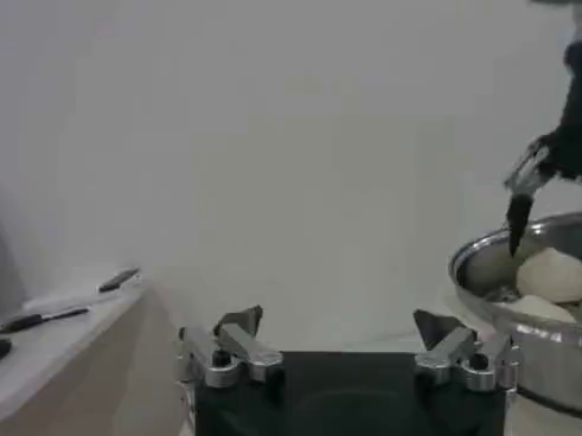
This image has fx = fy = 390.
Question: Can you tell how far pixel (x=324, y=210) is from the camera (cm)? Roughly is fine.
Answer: Depth: 68 cm.

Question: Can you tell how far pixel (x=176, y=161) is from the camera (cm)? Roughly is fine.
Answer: Depth: 69 cm.

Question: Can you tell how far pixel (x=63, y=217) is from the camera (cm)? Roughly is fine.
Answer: Depth: 72 cm.

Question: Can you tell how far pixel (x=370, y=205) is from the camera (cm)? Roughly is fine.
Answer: Depth: 67 cm.

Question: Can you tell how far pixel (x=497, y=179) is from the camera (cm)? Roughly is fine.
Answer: Depth: 64 cm.

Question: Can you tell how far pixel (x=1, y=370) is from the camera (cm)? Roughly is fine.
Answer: Depth: 48 cm.

